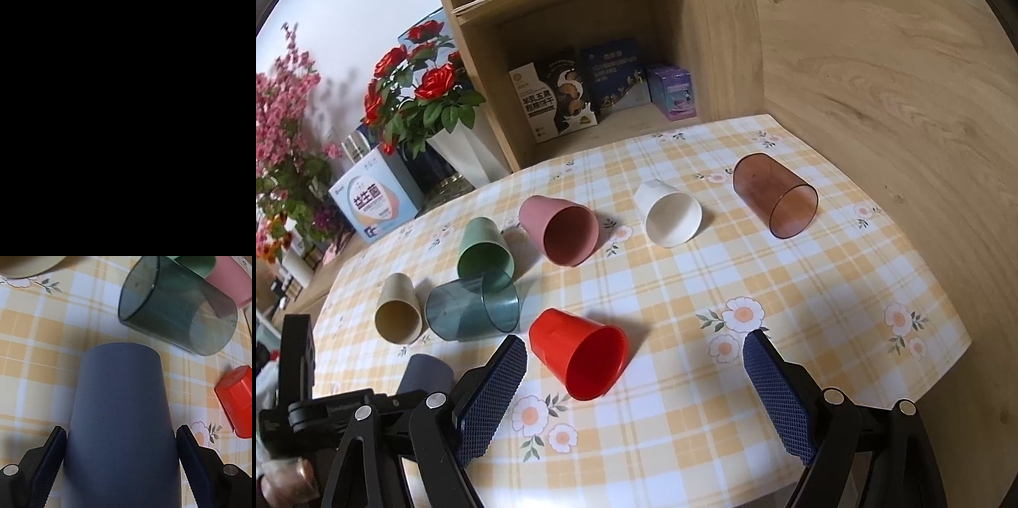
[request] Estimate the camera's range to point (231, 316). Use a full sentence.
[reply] Measured from the camera, point (231, 316) is 0.164 m away.
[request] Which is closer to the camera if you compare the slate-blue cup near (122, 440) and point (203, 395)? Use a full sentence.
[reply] Of the two, the slate-blue cup near (122, 440) and point (203, 395), the one nearest the camera is the slate-blue cup near (122, 440).
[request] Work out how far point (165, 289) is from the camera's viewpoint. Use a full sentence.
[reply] The estimated depth of point (165, 289) from the camera is 0.135 m.
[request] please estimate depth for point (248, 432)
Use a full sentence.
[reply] Point (248, 432) sits 0.206 m from the camera.
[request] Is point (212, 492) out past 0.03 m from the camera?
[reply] Yes
